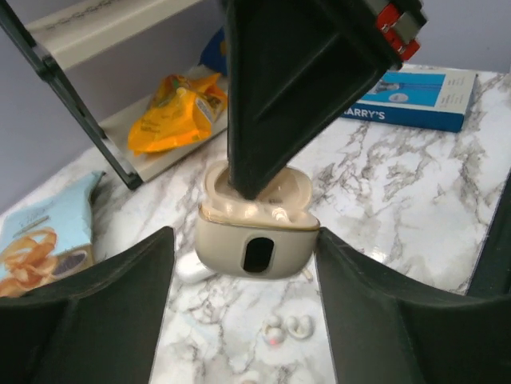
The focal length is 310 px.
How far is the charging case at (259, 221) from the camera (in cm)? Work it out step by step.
Physical span ≈ 5.0 cm
Edge pixels: (198, 215), (318, 227)
Span in pixels = √((318 − 198)² + (227 − 215)²) = 121 px
Distance from the camera = focal length × physical span / span in pixels = 310 × 5.0 / 121 = 12.8 cm
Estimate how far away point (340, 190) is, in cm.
43.4
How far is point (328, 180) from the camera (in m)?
0.45
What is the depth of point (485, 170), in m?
0.40
